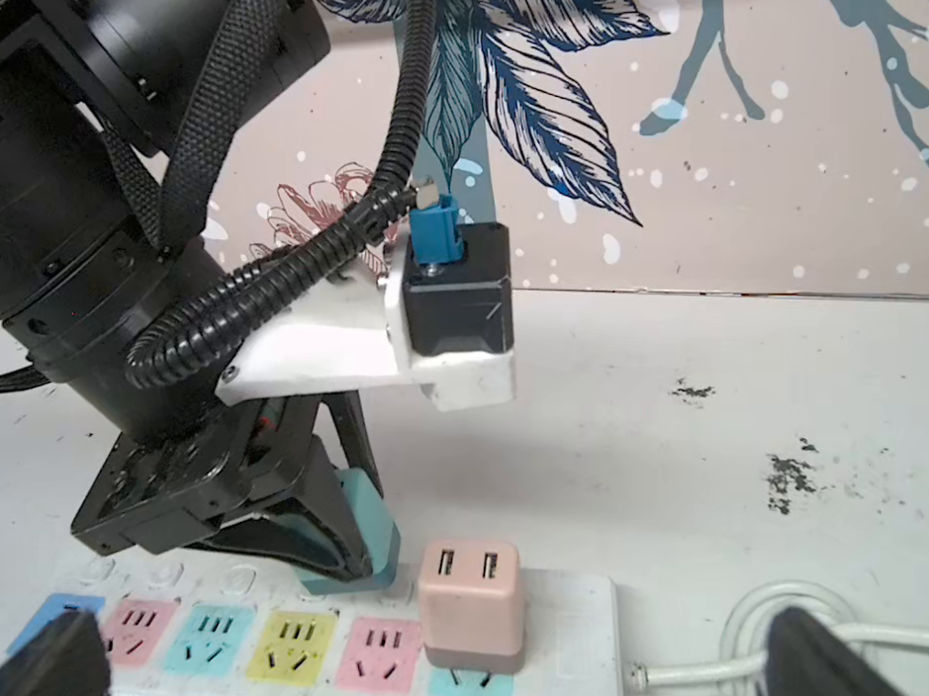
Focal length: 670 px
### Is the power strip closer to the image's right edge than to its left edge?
no

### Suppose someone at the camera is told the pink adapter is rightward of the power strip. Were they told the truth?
yes

